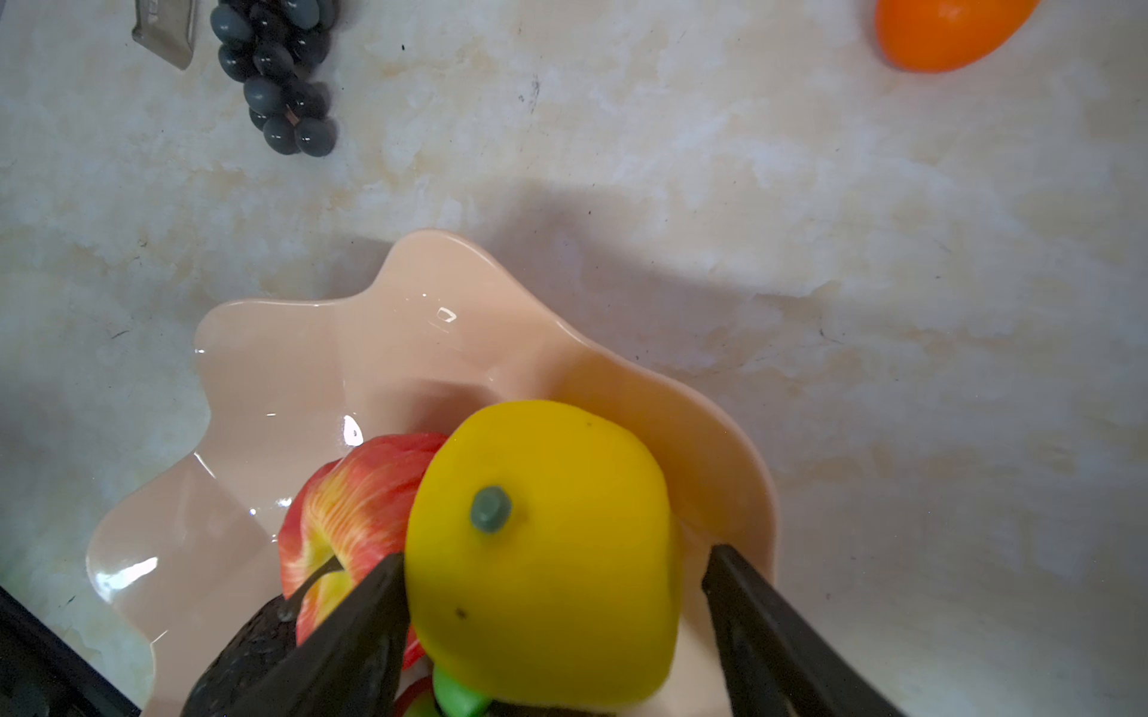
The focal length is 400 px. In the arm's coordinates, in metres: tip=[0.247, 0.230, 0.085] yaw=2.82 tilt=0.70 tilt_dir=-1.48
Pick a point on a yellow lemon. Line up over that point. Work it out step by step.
Yellow lemon: at (540, 559)
Going straight down, the gripper lands at: (552, 569)
Gap right in the picture: about 0.002 m
Gap up in the picture: about 0.006 m
Picture right, in the arm's axes = (cos(yaw), sin(yaw)) = (cos(2.82), sin(2.82)) = (-0.949, 0.316)
Picture up, in the arm's axes = (-sin(yaw), cos(yaw)) = (-0.316, -0.949)
Move = gap right * picture right + gap up * picture up = 0.002 * (-0.949, 0.316) + 0.006 * (-0.316, -0.949) = (-0.004, -0.005) m
New position = tip + move = (0.247, 0.230) + (-0.004, -0.005) = (0.243, 0.225) m
Length of the move = sqrt((-0.004)^2 + (-0.005)^2) = 0.006 m
Lined up before moving (within 0.02 m)? 0.006 < 0.02, so yes
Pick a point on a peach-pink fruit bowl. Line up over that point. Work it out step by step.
Peach-pink fruit bowl: at (311, 372)
Going straight down, the gripper lands at: (552, 569)
Gap right in the picture: about -0.112 m
Gap up in the picture: about 0.049 m
Picture right, in the arm's axes = (cos(yaw), sin(yaw)) = (cos(2.82), sin(2.82)) = (-0.949, 0.316)
Picture up, in the arm's axes = (-sin(yaw), cos(yaw)) = (-0.316, -0.949)
Move = gap right * picture right + gap up * picture up = -0.112 * (-0.949, 0.316) + 0.049 * (-0.316, -0.949) = (0.091, -0.082) m
New position = tip + move = (0.247, 0.230) + (0.091, -0.082) = (0.338, 0.148) m
Length of the move = sqrt(0.091^2 + (-0.082)^2) = 0.122 m
Lined up before moving (within 0.02 m)? 0.122 >= 0.02, so no
